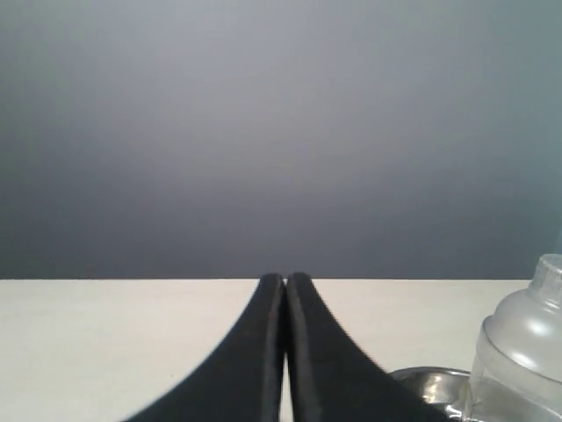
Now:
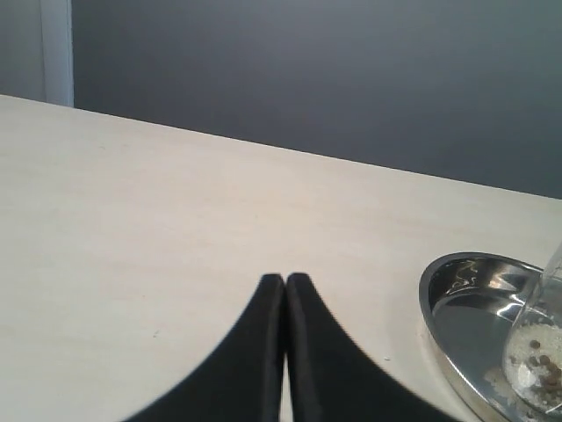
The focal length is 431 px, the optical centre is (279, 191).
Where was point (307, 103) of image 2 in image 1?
[227, 220]
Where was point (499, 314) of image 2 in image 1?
out of view
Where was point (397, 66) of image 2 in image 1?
[305, 174]
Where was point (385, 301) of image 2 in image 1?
out of view
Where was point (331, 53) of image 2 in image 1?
[242, 171]
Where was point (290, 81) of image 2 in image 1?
[206, 202]
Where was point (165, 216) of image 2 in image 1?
[65, 402]
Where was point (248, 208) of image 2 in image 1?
[165, 367]
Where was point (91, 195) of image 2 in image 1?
out of view
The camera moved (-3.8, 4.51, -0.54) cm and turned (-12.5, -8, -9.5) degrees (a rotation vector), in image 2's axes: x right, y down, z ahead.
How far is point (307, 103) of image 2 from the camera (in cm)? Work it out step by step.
Same point in image 1: (227, 220)
Lens distortion: small
Without the rotation = (227, 220) rotated by (12.5, 8, 9.5) degrees = (291, 122)
Disparity in y = 122 - 103 = 19 px
Pixels from centre = 122 - 191 = -69 px
Depth = (focal length * move down - pixels from centre * move ahead) / disparity = (431 * 4.51 - (-69) * (-0.54)) / 19 = (1943.81 - 37.26) / 19 = 1906.55 / 19 = 100.3 cm
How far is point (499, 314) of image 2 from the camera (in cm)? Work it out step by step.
Same point in image 1: out of view, so can't triangulate
Depth ≈ 44.8 cm
